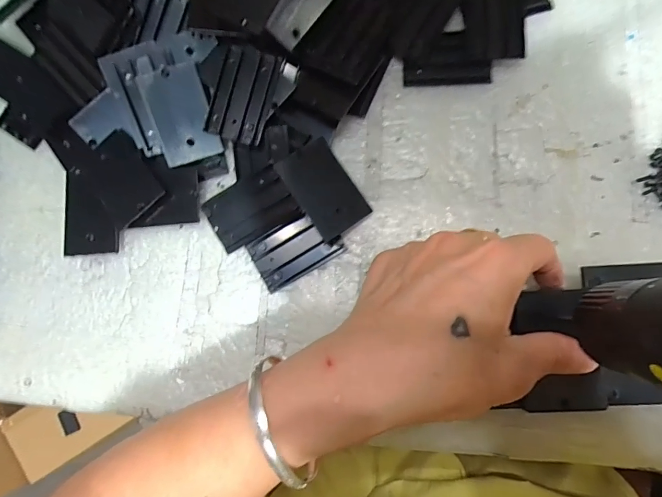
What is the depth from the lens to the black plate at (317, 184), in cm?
24.0
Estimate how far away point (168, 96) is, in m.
0.238
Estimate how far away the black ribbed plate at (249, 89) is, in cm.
23.3
